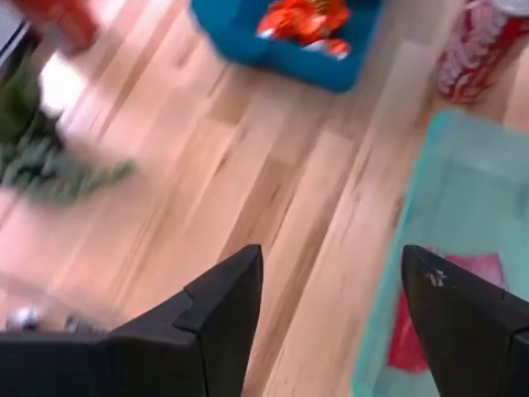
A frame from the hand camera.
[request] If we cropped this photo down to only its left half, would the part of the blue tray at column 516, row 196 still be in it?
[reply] no
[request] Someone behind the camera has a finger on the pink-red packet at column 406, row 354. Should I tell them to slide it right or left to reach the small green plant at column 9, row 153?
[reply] left
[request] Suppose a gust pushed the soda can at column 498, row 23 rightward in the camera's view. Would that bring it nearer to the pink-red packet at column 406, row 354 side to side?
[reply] no
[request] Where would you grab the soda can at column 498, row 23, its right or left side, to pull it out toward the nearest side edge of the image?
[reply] right
